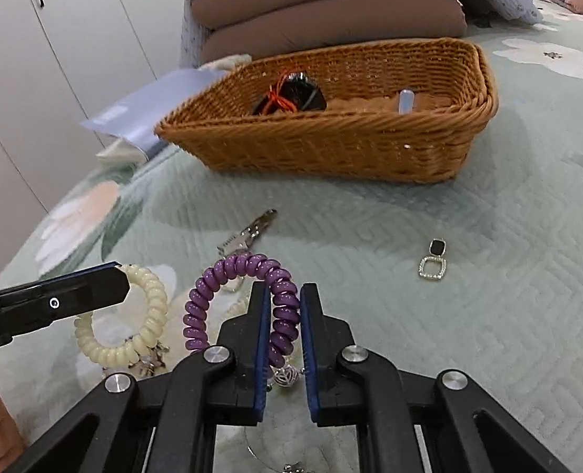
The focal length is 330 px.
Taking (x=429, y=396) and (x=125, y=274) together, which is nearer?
(x=429, y=396)

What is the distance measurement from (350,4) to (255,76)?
324 mm

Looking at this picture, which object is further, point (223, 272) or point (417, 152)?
point (417, 152)

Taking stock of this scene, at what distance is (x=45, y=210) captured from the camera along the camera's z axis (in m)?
0.92

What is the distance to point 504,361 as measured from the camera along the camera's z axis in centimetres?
11.4

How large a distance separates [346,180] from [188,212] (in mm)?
137

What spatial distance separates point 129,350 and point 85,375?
8.2cm

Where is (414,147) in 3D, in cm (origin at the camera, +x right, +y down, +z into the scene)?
(7.4, -5.2, 17.9)

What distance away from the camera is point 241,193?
27.0cm

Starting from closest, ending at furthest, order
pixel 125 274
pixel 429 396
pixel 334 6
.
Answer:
pixel 429 396 → pixel 125 274 → pixel 334 6

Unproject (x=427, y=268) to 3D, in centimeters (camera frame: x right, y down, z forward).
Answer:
(7.4, 1.8, 16.4)

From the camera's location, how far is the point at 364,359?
0.08 meters

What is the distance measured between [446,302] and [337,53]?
28.7 cm

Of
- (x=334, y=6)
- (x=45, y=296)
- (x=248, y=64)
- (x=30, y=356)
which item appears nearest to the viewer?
(x=45, y=296)

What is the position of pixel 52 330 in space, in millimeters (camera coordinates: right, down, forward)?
(-201, 85, 212)

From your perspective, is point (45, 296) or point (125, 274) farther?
point (125, 274)

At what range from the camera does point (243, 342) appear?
8.8cm

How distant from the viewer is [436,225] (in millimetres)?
182

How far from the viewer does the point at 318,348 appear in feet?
0.28

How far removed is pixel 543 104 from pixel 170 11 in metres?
1.64

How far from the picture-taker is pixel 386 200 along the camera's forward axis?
0.692ft

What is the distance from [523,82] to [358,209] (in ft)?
0.94

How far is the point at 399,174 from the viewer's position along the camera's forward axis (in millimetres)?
208
